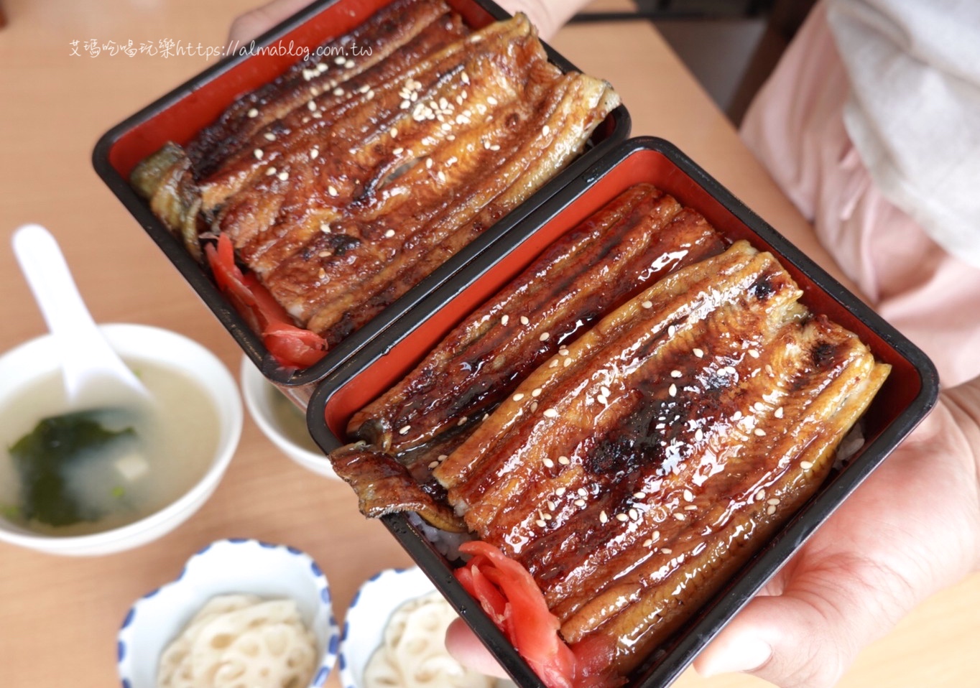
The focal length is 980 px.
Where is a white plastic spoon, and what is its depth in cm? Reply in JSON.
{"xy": [73, 328], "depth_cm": 43.0}
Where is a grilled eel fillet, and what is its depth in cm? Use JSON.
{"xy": [664, 445], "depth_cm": 33.2}
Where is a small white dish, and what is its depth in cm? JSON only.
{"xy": [282, 421], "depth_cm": 44.3}
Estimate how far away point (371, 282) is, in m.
0.361
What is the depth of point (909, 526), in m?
0.395
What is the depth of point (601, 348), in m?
0.348
